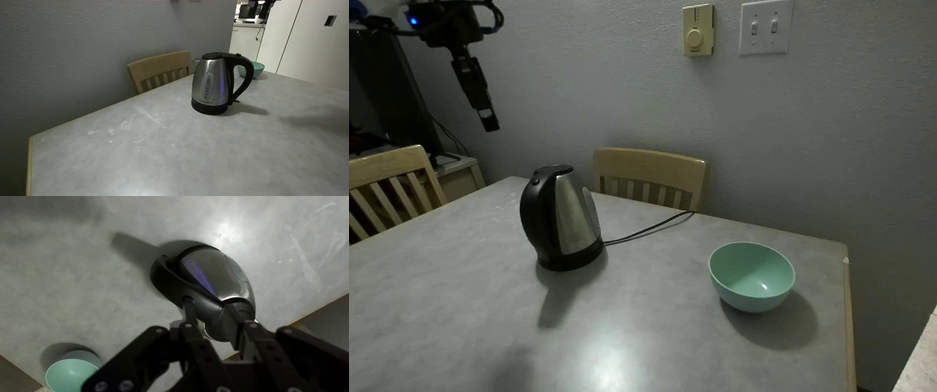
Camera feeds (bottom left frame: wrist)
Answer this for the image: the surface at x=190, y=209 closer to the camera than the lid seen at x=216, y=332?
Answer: no
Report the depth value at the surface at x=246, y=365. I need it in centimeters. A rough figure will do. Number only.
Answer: 9
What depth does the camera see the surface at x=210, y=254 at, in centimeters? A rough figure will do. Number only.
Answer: 40
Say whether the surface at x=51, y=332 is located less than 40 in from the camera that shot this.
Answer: yes
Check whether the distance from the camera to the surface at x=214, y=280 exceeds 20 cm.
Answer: yes
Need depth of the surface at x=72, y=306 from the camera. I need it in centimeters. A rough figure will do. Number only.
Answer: 52
